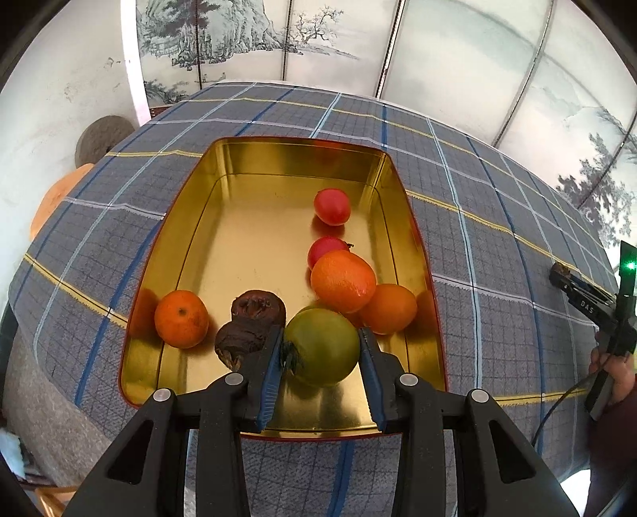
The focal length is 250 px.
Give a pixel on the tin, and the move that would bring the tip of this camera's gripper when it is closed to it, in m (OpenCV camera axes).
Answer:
(186, 254), offset (-0.111, -0.047, 0.052)

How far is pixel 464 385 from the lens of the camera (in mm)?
152

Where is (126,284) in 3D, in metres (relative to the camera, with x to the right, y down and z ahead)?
(-0.166, 0.013, 0.162)

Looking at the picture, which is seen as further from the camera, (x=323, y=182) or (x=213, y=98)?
(x=213, y=98)

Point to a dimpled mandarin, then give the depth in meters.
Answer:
(181, 318), 0.128 meters

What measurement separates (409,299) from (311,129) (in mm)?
292

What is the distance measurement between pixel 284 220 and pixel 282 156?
0.232ft

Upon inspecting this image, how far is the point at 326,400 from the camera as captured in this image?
0.142 metres

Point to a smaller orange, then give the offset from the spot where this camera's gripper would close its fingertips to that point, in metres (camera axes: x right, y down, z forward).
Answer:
(389, 308), offset (0.044, -0.010, 0.017)

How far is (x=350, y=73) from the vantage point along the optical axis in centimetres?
70.0

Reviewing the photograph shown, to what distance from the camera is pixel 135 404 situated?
8.6 cm

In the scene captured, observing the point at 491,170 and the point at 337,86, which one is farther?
the point at 337,86

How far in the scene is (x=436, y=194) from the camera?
273mm

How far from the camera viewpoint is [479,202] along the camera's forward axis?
0.284m

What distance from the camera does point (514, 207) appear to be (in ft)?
0.996

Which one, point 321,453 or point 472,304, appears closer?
point 321,453

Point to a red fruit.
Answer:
[325,250]

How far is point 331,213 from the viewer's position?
0.201 m

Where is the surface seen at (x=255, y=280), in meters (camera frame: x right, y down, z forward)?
(-0.049, 0.009, 0.182)

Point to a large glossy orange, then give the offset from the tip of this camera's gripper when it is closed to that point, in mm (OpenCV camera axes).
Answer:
(343, 280), offset (14, -28, 8)

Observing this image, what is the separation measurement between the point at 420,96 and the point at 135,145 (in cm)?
86.3

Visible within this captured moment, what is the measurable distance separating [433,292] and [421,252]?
1.26 inches
